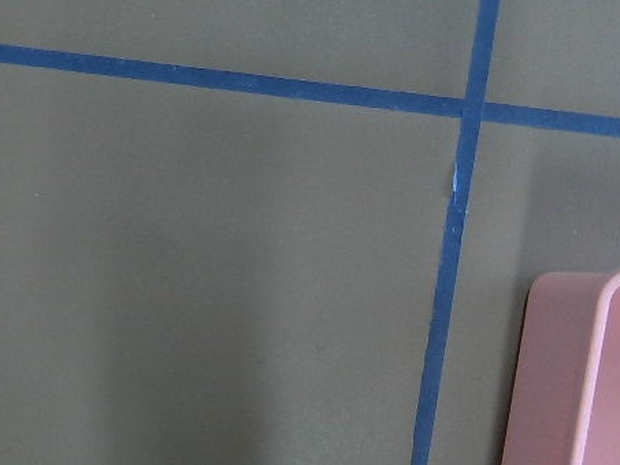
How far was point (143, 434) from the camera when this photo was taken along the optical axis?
34.8cm

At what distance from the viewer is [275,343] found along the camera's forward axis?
1.140ft

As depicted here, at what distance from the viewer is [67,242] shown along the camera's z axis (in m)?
0.346

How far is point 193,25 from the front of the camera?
13.54 inches

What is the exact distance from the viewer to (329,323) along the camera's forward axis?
347 mm

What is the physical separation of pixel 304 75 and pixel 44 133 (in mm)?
147

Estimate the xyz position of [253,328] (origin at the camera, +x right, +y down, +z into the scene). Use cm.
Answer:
(-3.1, 5.3, 34.7)

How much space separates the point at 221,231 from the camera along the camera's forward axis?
346 millimetres

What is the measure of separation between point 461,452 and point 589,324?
0.131 metres

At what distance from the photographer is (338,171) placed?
0.346 metres

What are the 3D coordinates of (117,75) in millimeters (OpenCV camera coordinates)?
(-106, -86, 344)

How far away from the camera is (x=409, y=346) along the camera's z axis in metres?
0.348

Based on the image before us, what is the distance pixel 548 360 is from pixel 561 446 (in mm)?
45

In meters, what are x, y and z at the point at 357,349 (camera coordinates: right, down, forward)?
(0.026, 0.064, 0.348)

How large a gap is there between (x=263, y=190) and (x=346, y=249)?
0.183 feet

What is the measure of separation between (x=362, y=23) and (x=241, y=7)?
0.065 meters

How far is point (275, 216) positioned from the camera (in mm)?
346

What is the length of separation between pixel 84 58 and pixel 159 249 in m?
0.113
